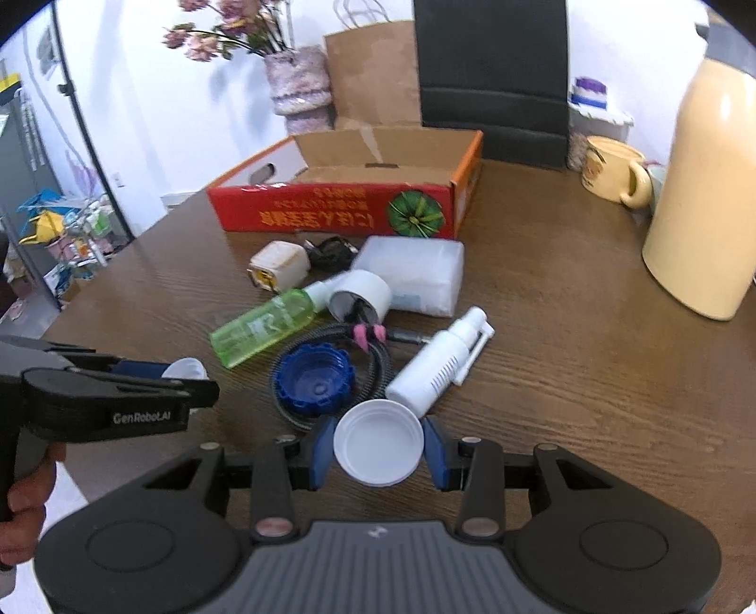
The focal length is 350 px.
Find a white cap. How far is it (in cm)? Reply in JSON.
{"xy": [358, 284], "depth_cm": 25.9}
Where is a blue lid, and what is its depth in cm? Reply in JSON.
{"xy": [313, 378], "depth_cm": 24.6}
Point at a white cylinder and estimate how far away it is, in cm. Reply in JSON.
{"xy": [424, 380], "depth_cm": 21.7}
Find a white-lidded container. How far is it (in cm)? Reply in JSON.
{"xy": [379, 442], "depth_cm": 13.6}
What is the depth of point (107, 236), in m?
1.438
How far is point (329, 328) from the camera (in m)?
0.266
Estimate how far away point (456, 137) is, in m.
0.450
